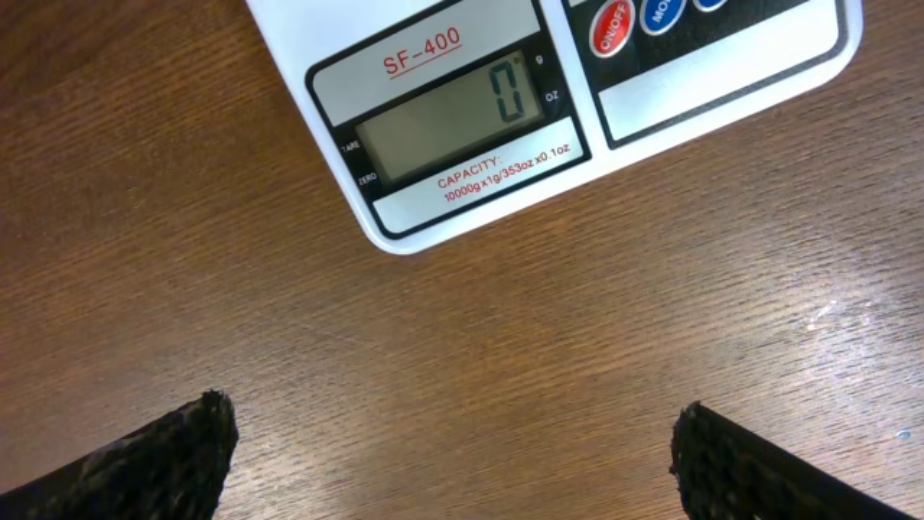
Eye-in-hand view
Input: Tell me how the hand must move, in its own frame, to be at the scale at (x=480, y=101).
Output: 6 mm right, 54 mm up, 70 mm forward
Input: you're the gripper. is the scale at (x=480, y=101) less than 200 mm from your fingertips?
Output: Yes
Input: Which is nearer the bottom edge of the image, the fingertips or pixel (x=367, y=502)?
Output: Pixel (x=367, y=502)
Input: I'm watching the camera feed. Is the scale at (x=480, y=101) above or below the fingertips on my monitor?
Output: Above
